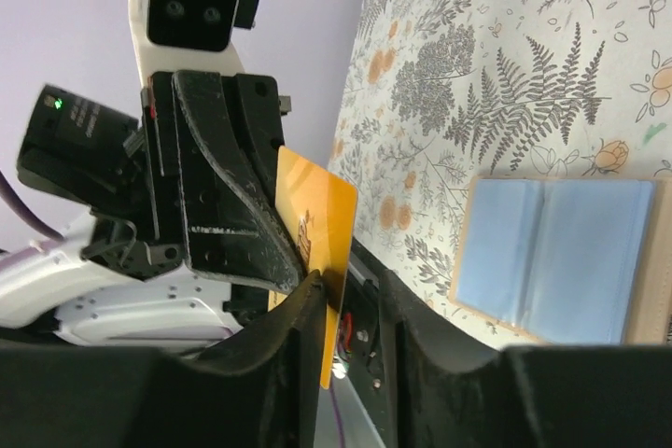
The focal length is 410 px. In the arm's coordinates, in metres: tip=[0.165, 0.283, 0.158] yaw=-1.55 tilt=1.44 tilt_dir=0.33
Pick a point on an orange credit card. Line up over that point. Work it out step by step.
Orange credit card: pixel (318, 206)
Spot straight below the gripper: (611, 302)
Offset right in the picture ~ 0.009 m (as if seen from straight overhead; perspective puts the point's pixel left of the landing spot)
Offset up in the picture ~ 0.022 m
Picture right, in the arm's axes = (cos(yaw), sin(yaw)) = (cos(-1.55), sin(-1.55)) = (0.021, -1.000)
Picture up, in the arm's axes = (-sin(yaw), cos(yaw)) = (1.000, 0.021)
Move = offset right * picture right + offset up * picture up = 0.009 * (0.021, -1.000) + 0.022 * (1.000, 0.021) = (0.022, -0.009) m
New position = tip + move = (0.165, 0.283) + (0.022, -0.009) = (0.187, 0.274) m
Distance to move = sqrt(0.022**2 + (-0.009)**2) = 0.024 m
Lined up to begin with (within 0.02 m)? 0.024 >= 0.02, so no
